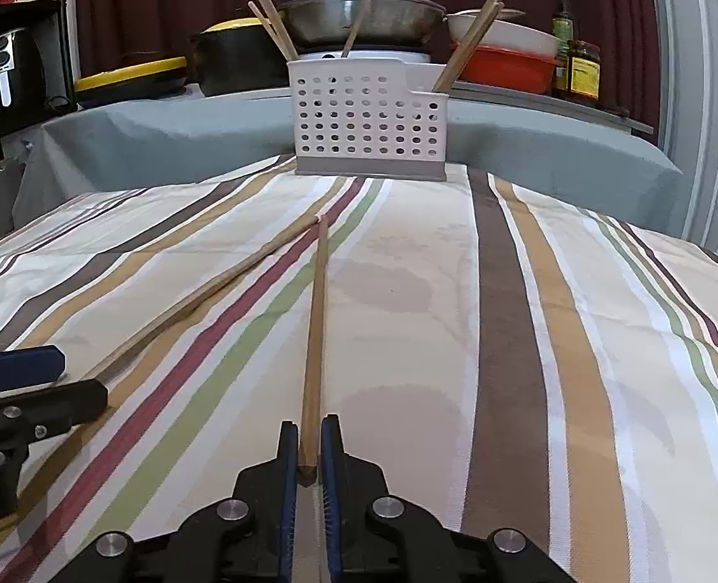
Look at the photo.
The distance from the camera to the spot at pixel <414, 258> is 26.2 cm.
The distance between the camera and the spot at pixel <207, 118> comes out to 62.1 cm.
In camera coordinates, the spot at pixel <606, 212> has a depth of 51.5 cm.
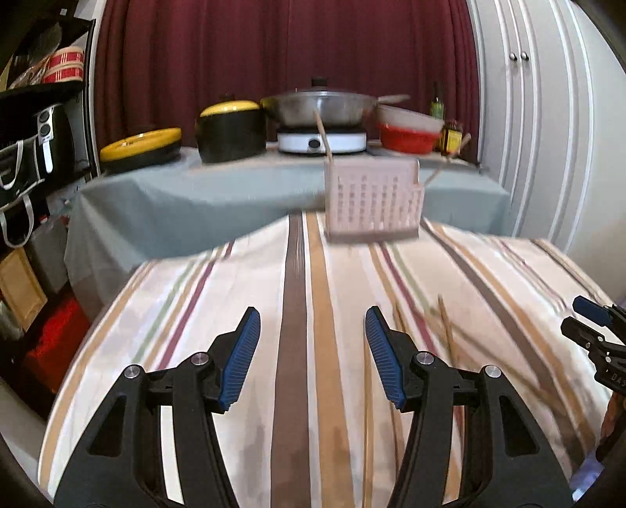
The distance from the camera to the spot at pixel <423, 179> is 54.8 cm.
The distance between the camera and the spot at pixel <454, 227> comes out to 58.2 cm.
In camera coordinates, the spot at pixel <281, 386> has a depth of 20.4 cm.
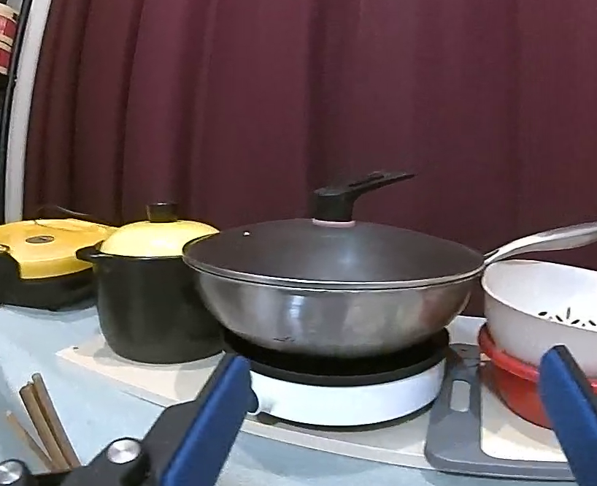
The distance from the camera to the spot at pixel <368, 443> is 39.5 cm.
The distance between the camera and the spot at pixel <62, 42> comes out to 103.6 cm.
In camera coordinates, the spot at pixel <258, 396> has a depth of 41.1 cm.
